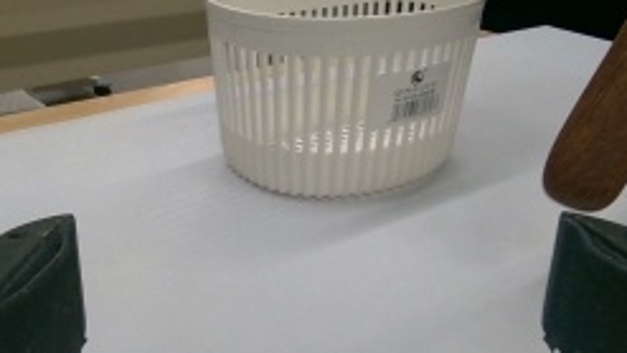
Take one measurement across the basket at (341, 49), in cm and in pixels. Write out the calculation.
Actual size ≈ 14.2 cm
Edges: (210, 24), (465, 82)
Size in the image = √((465 − 210)² + (82 − 24)²) = 262 px
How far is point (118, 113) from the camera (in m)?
0.43
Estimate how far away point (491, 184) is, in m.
0.32
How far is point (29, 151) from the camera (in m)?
0.38
